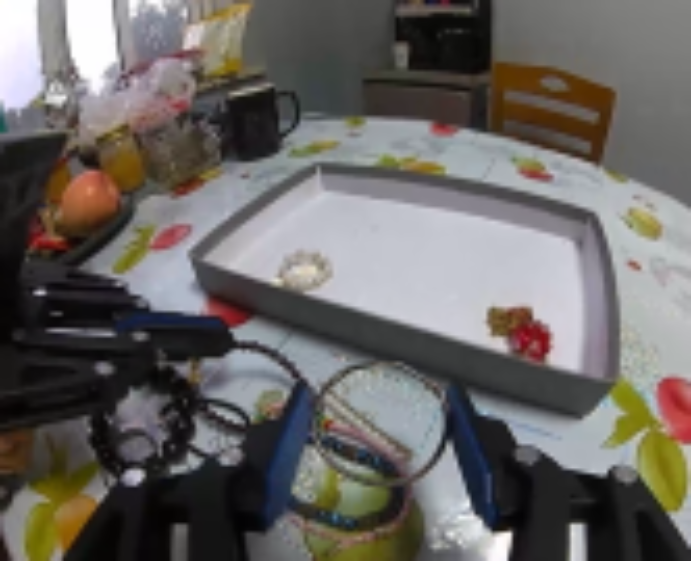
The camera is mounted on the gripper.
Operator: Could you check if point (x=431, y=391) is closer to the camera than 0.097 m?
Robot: No.
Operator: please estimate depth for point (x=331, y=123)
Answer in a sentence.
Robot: The distance between the camera and point (x=331, y=123) comes out to 0.665 m.
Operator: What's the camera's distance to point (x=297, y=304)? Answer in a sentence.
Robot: Measured from the camera, point (x=297, y=304) is 0.203 m away.
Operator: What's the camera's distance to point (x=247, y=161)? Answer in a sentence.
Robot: Point (x=247, y=161) lies at roughly 0.528 m from the camera.
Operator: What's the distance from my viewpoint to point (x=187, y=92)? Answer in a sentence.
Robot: Point (x=187, y=92) has a depth from the camera of 0.582 m.
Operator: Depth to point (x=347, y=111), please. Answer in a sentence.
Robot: The distance from the camera to point (x=347, y=111) is 1.580 m.
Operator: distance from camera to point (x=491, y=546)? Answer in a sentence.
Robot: Along the camera's viewing axis, point (x=491, y=546) is 0.105 m out.
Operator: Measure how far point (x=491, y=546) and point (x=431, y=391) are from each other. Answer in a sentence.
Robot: Measured point to point, point (x=491, y=546) and point (x=431, y=391) are 0.090 m apart.
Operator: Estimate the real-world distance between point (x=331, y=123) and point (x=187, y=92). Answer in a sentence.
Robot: The vector from point (x=331, y=123) to point (x=187, y=92) has a length of 0.321 m.
